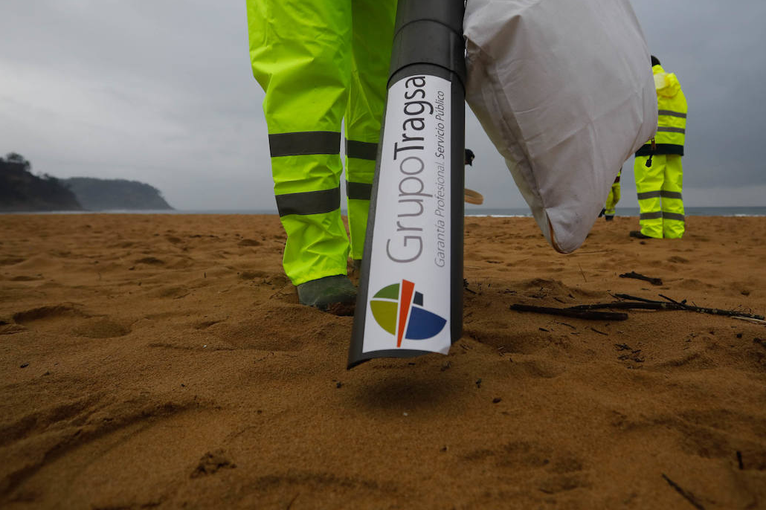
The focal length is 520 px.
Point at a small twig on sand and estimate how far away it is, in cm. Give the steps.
Position in the image: (686, 307)
Opposite edges: (613, 295), (764, 318)
Size in the image = sqrt((764 - 613)^2 + (318 - 295)^2) = 153 px
True size ≈ 41.9 cm
Distance from the camera = focal length * true size / size in the image = 520 * 41.9 / 153 = 142.4 cm
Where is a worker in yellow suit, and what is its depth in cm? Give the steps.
Position in the image: (662, 163)
Opposite edges: (657, 57), (659, 237)
Size in the image = sqrt((659 - 657)^2 + (237 - 57)^2) = 180 px
True size ≈ 138.8 cm
Distance from the camera = focal length * true size / size in the image = 520 * 138.8 / 180 = 401.0 cm
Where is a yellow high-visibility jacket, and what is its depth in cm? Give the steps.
Position in the image: (668, 116)
Opposite edges: (665, 154), (670, 72)
Size in the image = sqrt((670 - 665)^2 + (154 - 72)^2) = 82 px
True size ≈ 63.1 cm
Distance from the camera = focal length * true size / size in the image = 520 * 63.1 / 82 = 400.1 cm
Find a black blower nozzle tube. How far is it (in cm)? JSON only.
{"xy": [419, 160], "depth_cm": 99.5}
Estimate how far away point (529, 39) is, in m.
1.067
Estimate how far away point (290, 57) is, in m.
1.446
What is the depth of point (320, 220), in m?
1.477
